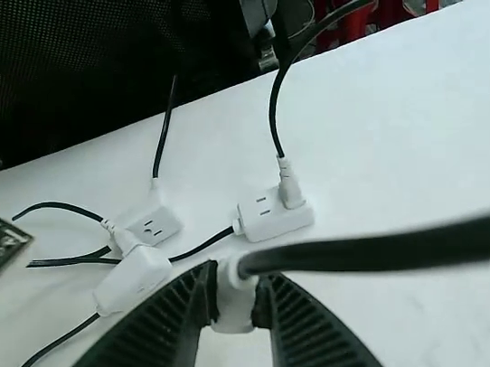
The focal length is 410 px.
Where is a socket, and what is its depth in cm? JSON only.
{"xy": [267, 220], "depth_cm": 27.4}
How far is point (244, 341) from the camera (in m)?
0.255
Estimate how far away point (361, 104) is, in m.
0.327
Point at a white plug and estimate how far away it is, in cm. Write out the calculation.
Position in the image: (231, 316)
Endpoints: (216, 291), (255, 296)
Apparent size = √((255 - 216)² + (296 - 291)²) = 39 px
Physical size ≈ 1.3 cm
Depth = focal length · physical size / apparent size = 410 · 1.3 / 39 = 13.7 cm
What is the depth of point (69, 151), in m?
0.427
